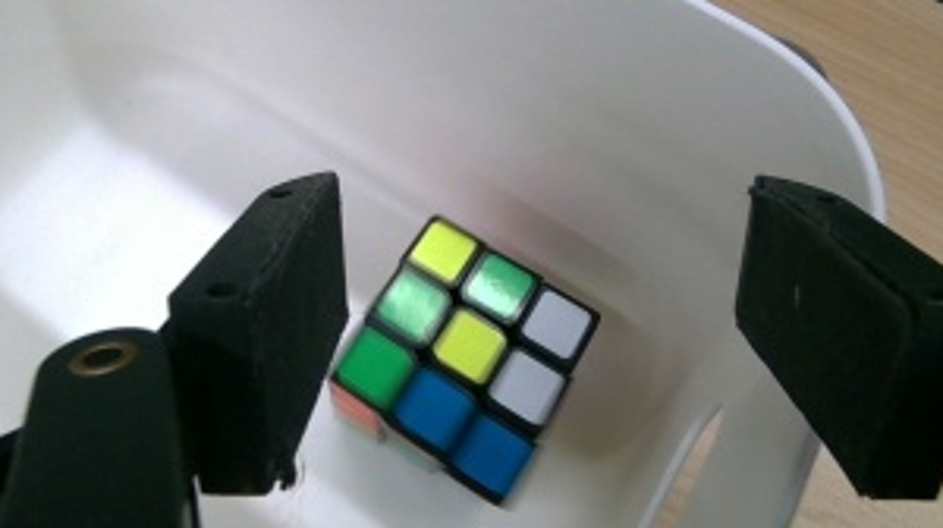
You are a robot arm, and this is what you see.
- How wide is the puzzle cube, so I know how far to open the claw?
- Around 54 mm across.
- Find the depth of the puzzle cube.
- Roughly 179 mm from the viewpoint.
